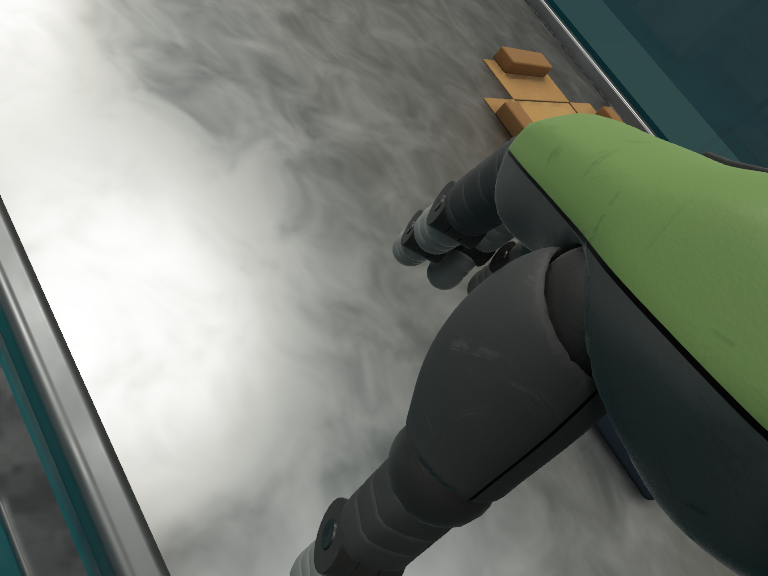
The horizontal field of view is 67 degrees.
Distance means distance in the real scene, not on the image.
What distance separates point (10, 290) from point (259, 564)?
0.161 metres

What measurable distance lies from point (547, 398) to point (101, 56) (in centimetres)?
39.7

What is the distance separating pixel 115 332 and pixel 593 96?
87.4 cm

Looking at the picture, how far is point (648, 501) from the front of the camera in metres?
0.445

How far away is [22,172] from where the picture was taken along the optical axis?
30.3 cm

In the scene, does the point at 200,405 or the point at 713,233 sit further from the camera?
the point at 200,405

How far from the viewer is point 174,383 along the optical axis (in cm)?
28.7

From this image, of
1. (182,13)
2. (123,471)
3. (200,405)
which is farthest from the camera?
(182,13)

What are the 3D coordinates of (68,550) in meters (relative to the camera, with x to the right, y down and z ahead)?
(-0.335, 0.279, 0.614)

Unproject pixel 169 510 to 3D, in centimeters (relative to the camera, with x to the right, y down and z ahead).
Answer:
(-9.4, 9.8, 25.4)

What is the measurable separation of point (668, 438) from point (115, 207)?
32.1 cm

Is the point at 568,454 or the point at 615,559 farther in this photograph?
the point at 568,454

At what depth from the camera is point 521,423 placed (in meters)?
0.092

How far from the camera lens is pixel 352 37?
58.8 centimetres

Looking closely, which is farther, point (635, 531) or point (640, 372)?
point (635, 531)

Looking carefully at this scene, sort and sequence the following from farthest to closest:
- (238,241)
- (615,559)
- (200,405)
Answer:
1. (615,559)
2. (238,241)
3. (200,405)

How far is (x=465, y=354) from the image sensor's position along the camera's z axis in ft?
0.310

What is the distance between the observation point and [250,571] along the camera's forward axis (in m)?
0.259

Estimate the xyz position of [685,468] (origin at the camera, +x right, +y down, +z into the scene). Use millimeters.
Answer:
(33, 20, 64)

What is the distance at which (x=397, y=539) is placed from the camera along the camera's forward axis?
118 millimetres

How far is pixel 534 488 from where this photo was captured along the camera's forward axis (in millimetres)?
385

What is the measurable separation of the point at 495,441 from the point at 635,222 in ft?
0.135

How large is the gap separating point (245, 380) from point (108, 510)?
0.102m
